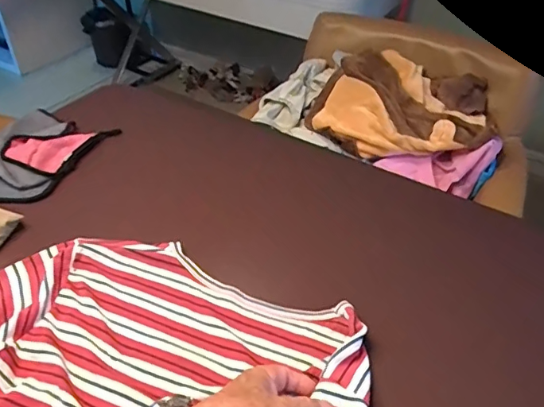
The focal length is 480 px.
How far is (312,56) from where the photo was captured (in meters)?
1.360

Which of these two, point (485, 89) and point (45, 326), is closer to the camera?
point (45, 326)

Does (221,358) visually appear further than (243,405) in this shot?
Yes

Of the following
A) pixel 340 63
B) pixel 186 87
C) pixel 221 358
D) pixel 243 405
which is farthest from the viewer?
pixel 186 87

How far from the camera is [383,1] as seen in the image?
83.43 inches

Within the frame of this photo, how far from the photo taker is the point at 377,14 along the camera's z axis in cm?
214.3

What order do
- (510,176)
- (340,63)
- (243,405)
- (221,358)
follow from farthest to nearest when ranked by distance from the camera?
(340,63) > (510,176) > (221,358) > (243,405)

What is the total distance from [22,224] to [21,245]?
3.3 cm

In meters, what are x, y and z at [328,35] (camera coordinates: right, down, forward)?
(0.150, -0.451, 1.291)

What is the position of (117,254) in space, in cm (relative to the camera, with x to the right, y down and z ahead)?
(-20.2, 6.7, 62.8)

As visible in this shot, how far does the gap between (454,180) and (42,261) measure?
2.844 ft

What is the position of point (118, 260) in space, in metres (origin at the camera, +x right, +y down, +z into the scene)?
(-0.200, 0.074, 0.629)

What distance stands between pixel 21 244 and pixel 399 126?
2.711ft

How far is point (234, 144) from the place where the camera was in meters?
1.288

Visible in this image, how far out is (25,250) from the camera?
655 millimetres

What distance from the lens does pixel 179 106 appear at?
46.70 inches

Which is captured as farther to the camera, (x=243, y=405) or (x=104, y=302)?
(x=104, y=302)

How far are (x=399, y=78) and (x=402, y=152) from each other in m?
0.191

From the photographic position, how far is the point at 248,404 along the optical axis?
0.395m

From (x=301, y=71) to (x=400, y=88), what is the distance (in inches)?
10.95

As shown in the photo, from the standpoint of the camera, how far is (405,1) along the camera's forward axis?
212.6cm

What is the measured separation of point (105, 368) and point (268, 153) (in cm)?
83.7

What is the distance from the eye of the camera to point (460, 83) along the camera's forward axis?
114.0 centimetres
